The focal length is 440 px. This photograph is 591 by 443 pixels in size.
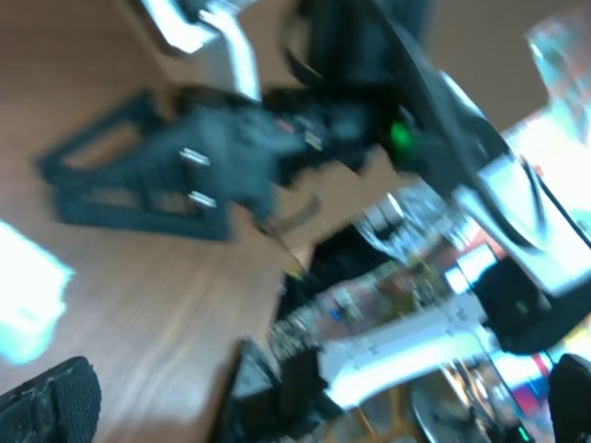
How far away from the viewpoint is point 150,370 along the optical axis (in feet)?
1.641

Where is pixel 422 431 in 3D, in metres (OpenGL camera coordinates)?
(0.515, -0.854, -1.726)

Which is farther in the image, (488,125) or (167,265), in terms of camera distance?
(167,265)

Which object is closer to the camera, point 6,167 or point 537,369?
point 6,167

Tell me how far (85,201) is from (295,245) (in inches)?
33.47

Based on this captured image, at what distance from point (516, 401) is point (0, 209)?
3111 mm

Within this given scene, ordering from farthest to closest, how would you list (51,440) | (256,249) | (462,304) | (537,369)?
(537,369)
(256,249)
(462,304)
(51,440)

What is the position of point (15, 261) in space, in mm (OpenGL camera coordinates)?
(-184, -27, -300)

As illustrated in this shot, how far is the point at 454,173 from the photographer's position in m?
0.283

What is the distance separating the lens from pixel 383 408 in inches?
78.29

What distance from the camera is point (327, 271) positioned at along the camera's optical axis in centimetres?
173.0

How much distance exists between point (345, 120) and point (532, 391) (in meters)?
3.070

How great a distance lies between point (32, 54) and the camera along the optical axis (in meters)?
0.576

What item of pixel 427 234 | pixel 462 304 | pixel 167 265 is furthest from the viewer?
pixel 427 234

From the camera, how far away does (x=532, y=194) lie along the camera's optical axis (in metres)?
0.323

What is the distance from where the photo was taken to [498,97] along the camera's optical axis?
84.6cm

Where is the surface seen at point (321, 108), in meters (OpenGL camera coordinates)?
(0.016, 0.068, -0.263)

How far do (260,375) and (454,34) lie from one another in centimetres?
69.7

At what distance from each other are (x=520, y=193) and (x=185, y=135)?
249 mm

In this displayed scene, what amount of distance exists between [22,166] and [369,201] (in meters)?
0.670

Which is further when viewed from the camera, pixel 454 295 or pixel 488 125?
pixel 454 295

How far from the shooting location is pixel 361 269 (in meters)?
1.719

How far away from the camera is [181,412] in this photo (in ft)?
1.664
